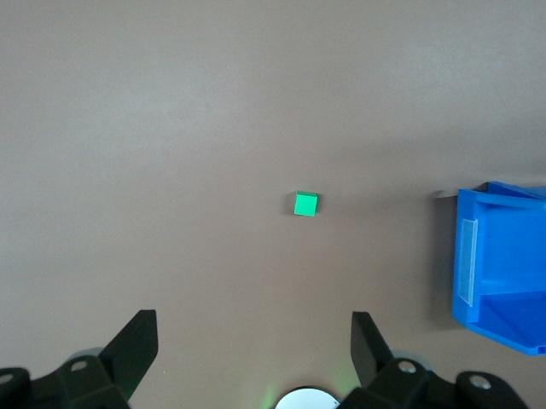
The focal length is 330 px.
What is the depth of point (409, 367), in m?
0.104
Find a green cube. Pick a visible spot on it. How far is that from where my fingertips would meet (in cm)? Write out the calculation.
Where the fingertips would meet: at (254, 333), depth ~ 16.4 cm
Green cube: at (305, 199), depth ~ 56.9 cm
Forward = object depth - fingertip depth = 56.9 - 16.4 = 40.5 cm
Right of the fingertips ~ 6.2 cm
Down from the fingertips ~ -7.7 cm
Distance = sqrt(forward**2 + right**2 + down**2) = sqrt(40.5**2 + 6.2**2 + (-7.7)**2) = 41.7 cm
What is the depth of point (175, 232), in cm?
60.9
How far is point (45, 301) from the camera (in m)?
0.650
